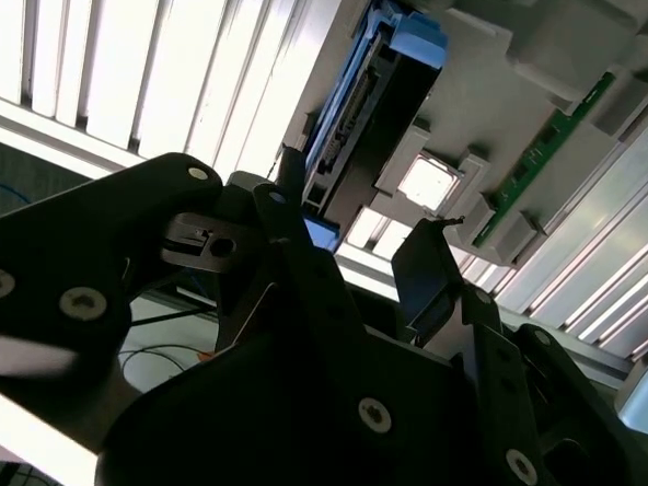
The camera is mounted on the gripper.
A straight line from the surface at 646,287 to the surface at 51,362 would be 43 cm long.
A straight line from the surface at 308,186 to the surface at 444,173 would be 17 cm long.
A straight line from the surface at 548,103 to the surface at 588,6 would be 16 cm long.
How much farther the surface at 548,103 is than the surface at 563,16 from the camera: 14 cm.
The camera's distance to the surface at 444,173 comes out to 30 cm.
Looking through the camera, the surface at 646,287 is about 36 cm away.
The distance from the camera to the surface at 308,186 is 16 cm.
